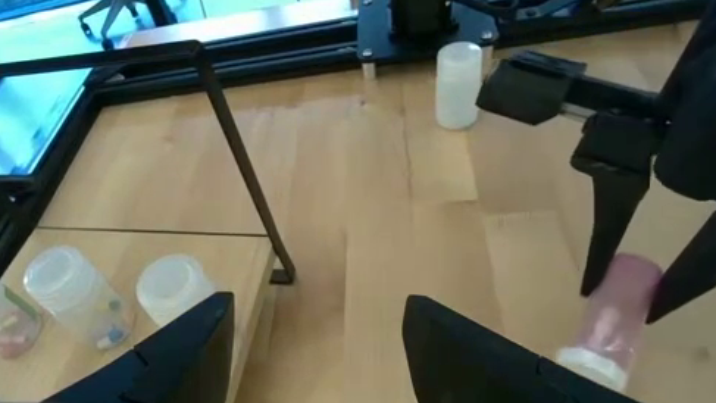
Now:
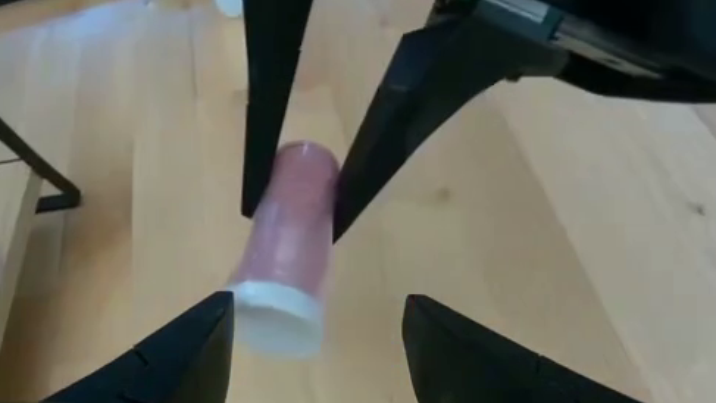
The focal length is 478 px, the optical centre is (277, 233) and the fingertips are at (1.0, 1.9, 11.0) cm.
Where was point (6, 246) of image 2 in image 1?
[246, 317]
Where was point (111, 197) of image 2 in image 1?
[322, 281]
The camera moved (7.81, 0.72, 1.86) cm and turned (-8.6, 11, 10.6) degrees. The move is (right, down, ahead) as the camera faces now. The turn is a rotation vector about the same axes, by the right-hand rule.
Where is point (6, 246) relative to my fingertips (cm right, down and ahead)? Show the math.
In image 1: (246, 317)
Lens distortion: small
Without the rotation = (246, 317) rotated by (8.6, -11, -10.6) degrees = (163, 259)
Parallax in x = 163 - 6 = 157 px
Pixels from centre = 163 - 277 = -114 px
Depth = (focal length * move right - pixels from centre * move ahead) / parallax = (478 * 7.81 - (-114) * 1.86) / 157 = (3733.18 - (-212.04)) / 157 = 3945.22 / 157 = 25.1 cm
Right of the camera ~ -14.4 cm
Down from the camera ~ 0.7 cm
From the fingertips = (right, down, depth) - fingertips = (-14.4, 0.7, 25.1) - (1.0, 1.9, 11.0) = (-15.4, -1.2, 14.1) cm
Between the fingers? no
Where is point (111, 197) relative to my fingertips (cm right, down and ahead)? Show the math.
In image 1: (322, 281)
Lens distortion: small
Without the rotation = (322, 281) rotated by (8.6, -11, -10.6) degrees = (232, 209)
Parallax in x = 232 - 111 = 121 px
Pixels from centre = 232 - 277 = -45 px
Depth = (focal length * move right - pixels from centre * move ahead) / parallax = (478 * 7.81 - (-45) * 1.86) / 121 = (3733.18 - (-83.7)) / 121 = 3816.88 / 121 = 31.5 cm
Right of the camera ~ -11.1 cm
Down from the camera ~ -2.4 cm
From the fingertips = (right, down, depth) - fingertips = (-11.1, -2.4, 31.5) - (1.0, 1.9, 11.0) = (-12.1, -4.3, 20.5) cm
Between the fingers? no
